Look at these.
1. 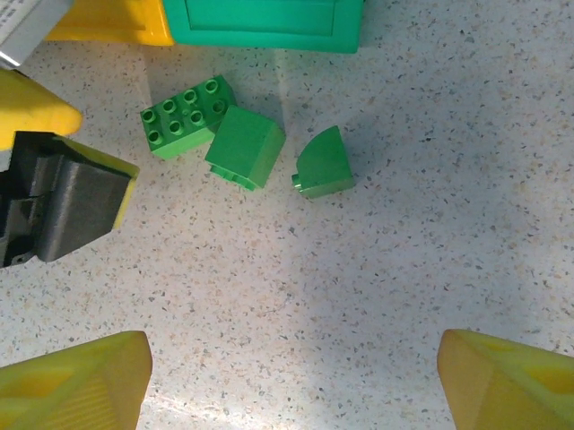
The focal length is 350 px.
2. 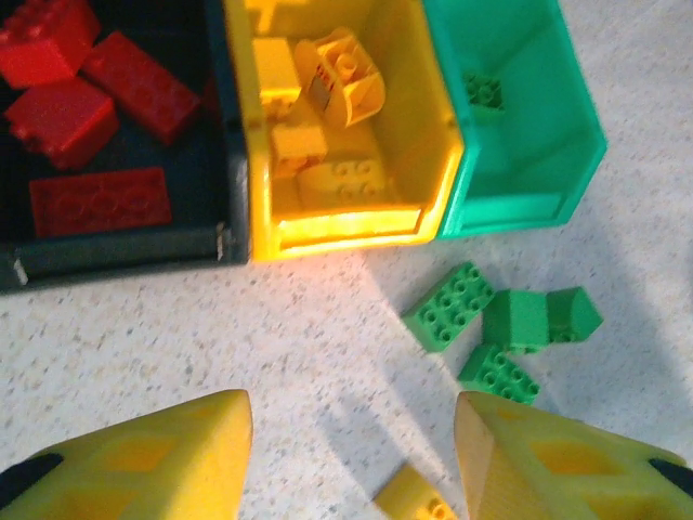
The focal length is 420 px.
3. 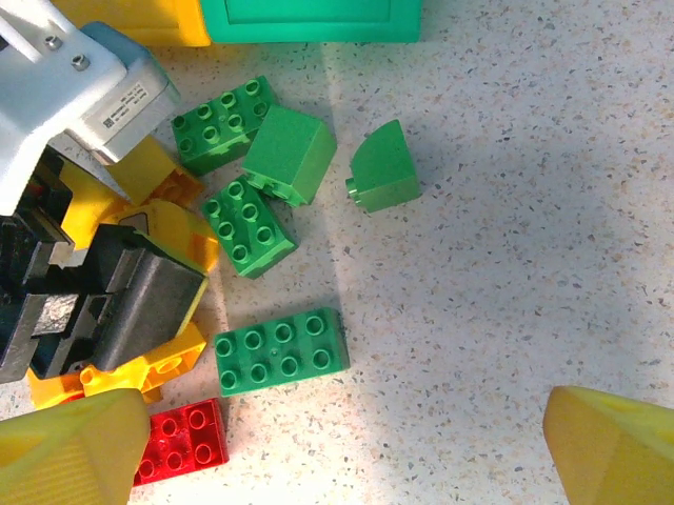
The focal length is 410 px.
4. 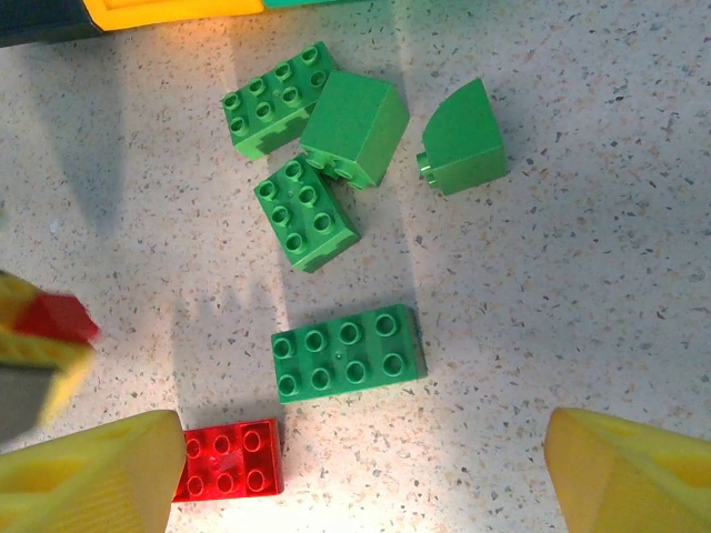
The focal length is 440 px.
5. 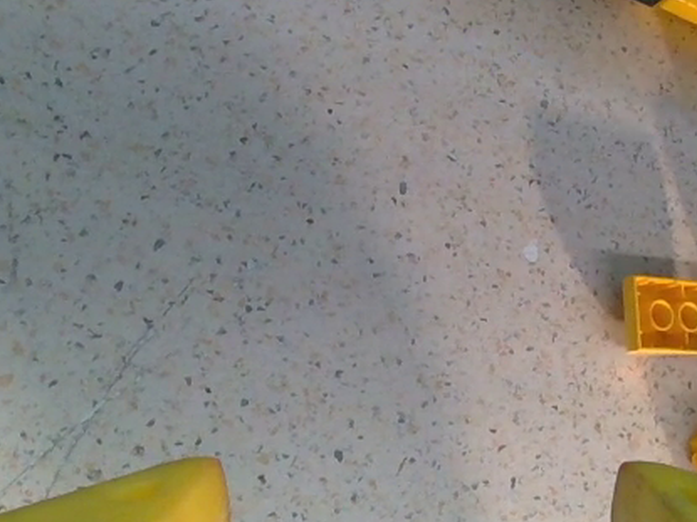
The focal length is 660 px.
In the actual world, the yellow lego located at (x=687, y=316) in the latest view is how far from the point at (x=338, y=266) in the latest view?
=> Approximately 156mm.
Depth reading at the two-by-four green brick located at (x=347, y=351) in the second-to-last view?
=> Approximately 184mm.
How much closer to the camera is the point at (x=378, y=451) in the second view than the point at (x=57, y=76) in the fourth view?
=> 59mm.
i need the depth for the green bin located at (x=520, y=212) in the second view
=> Approximately 298mm.
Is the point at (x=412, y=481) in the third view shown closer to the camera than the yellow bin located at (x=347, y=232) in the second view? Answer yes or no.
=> Yes.
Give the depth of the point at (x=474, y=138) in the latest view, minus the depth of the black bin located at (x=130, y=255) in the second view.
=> 68mm.
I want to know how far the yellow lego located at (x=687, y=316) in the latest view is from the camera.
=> Approximately 274mm.
